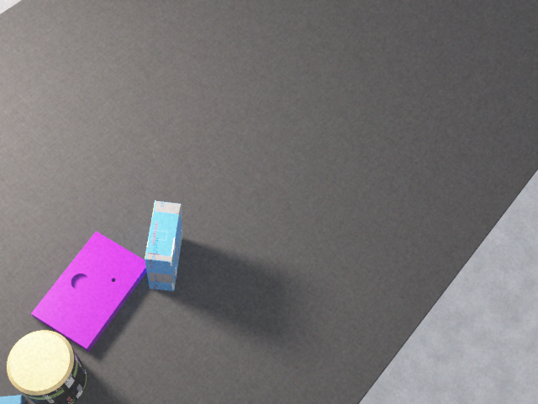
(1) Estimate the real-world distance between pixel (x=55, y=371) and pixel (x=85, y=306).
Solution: 0.14 m
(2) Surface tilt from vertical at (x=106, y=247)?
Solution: 90°
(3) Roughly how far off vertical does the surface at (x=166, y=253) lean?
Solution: 90°
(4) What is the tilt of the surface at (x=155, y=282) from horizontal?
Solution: 90°
